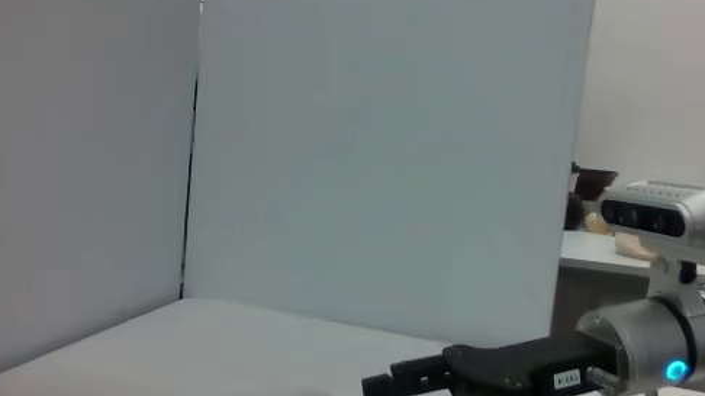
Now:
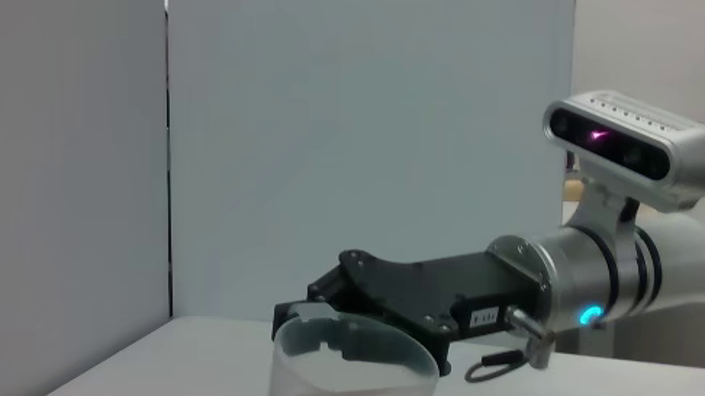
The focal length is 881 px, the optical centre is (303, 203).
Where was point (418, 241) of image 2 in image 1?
[422, 243]
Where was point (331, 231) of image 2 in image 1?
[339, 226]
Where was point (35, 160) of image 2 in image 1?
[62, 129]
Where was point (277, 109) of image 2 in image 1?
[298, 105]
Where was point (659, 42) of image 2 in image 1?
[701, 84]
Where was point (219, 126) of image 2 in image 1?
[242, 118]
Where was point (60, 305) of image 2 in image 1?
[74, 269]
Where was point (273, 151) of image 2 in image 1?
[291, 145]
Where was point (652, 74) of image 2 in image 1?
[691, 115]
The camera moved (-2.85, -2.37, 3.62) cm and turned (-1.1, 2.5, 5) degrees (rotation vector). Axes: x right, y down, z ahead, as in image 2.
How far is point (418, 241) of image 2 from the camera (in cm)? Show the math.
Match in image 1: (422, 243)
Lens distortion: small
Corrected for the turn = (422, 243) rotated by (1.1, -2.5, -5) degrees = (385, 217)
Disparity in x = 385 − 418 = -33 px
Pixels from centre = 385 − 303 = 82 px
Depth = (focal length × move right − pixels from centre × move ahead) / disparity = (881 × (-2.85) − 82 × 3.62) / (-33) = (-2510.85 − 296.84) / (-33) = -2807.69 / (-33) = 85.1 cm
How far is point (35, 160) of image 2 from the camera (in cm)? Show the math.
Match in image 1: (62, 129)
Lens distortion: small
Corrected for the turn = (62, 129) rotated by (1.1, -2.5, -5) degrees = (13, 134)
Disparity in y = 134 − 160 = -26 px
Pixels from centre = 134 − 203 = -69 px
Depth = (focal length × move down − pixels from centre × move ahead) / disparity = (881 × (-2.37) − (-69) × 3.62) / (-26) = (-2087.97 − (-249.78)) / (-26) = -1838.19 / (-26) = 70.7 cm
